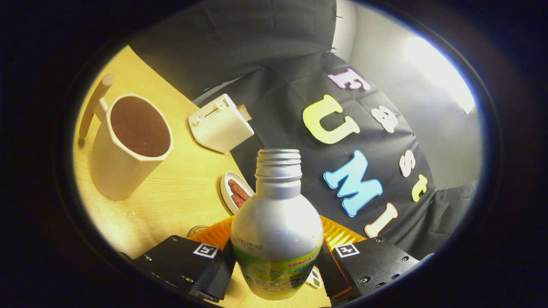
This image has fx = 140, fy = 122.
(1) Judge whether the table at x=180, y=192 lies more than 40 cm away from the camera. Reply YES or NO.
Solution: NO
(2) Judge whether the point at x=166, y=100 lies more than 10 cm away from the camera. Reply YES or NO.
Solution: YES
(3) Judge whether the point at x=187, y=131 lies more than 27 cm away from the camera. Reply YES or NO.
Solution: YES
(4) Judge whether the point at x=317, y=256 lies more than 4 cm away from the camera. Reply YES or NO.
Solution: YES
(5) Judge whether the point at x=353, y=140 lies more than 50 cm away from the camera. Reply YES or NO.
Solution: YES
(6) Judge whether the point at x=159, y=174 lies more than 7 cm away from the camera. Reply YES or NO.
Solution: YES
